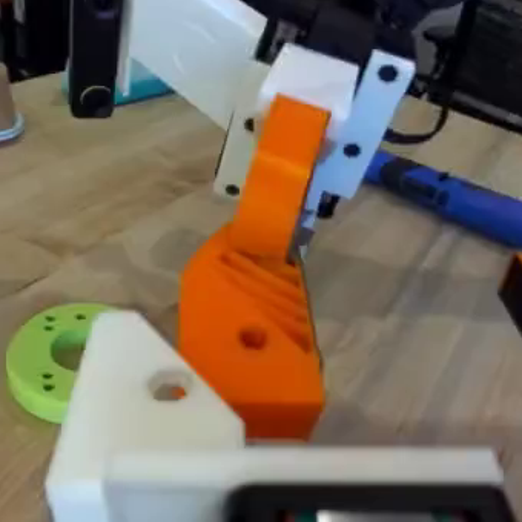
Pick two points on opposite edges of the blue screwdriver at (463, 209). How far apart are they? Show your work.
Physical size ≈ 4.4 cm
Opposite edges: (458, 224), (473, 184)
Size in the image = sqrt((473 - 458)^2 + (224 - 184)^2) = 43 px
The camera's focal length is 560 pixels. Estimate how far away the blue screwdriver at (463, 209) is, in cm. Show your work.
Distance = focal length * physical size / size in the image = 560 * 4.4 / 43 = 57.3 cm
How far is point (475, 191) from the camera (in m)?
0.58
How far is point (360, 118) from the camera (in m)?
0.24
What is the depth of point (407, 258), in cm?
52.7
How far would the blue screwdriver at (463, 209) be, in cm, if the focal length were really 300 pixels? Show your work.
Distance = focal length * physical size / size in the image = 300 * 4.4 / 43 = 30.7 cm
